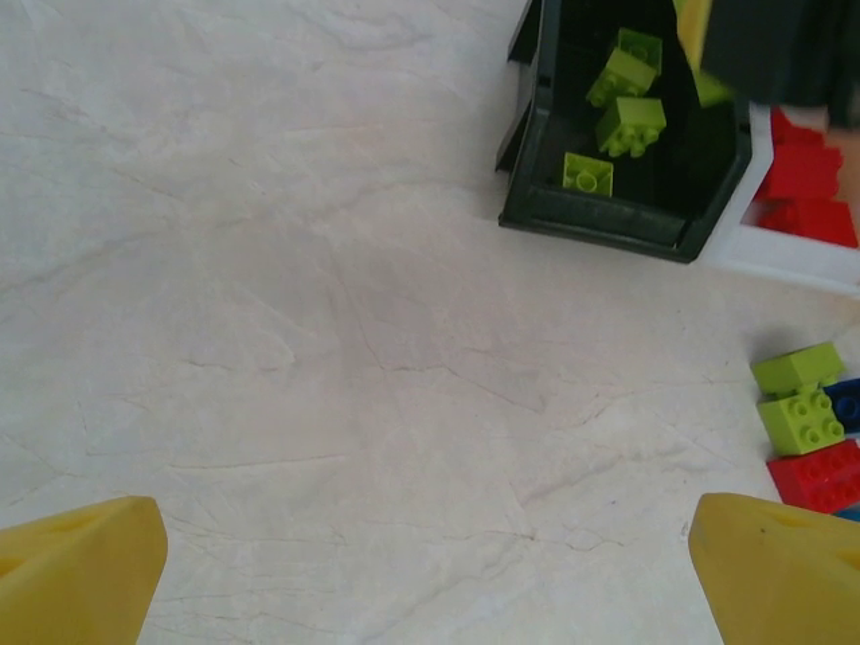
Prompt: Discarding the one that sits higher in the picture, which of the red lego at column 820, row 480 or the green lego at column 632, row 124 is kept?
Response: The red lego.

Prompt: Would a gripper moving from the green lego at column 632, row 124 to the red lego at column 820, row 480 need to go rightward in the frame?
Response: Yes.

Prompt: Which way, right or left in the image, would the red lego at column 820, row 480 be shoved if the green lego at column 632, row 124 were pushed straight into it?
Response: Right.

